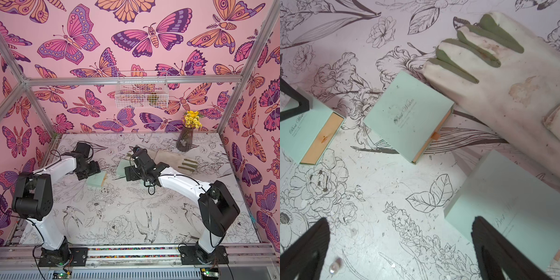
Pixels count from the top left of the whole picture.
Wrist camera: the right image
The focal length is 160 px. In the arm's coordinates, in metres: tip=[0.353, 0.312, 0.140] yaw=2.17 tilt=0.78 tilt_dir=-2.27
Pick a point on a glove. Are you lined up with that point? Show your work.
Glove: pixel (507, 91)
Going straight down, the gripper lands at: (424, 204)
Error right in the image ≈ 0.117 m
Error up in the image ≈ 0.137 m
Image right, in the arm's axes = (cos(yaw), sin(yaw)) = (cos(2.17), sin(2.17)) = (-0.564, 0.826)
Image up, in the arm's axes = (-sin(yaw), cos(yaw)) = (-0.826, -0.564)
Move = error right × image right + error up × image up = 0.117 × (-0.564, 0.826) + 0.137 × (-0.826, -0.564) = (-0.179, 0.019) m
Target = tip + move = (0.353, 0.312) + (-0.179, 0.019) = (0.174, 0.331) m
Distance to move = √((-0.179)² + 0.019²) = 0.180 m
Lined up (within 0.02 m)? 0.180 ≥ 0.02, so no
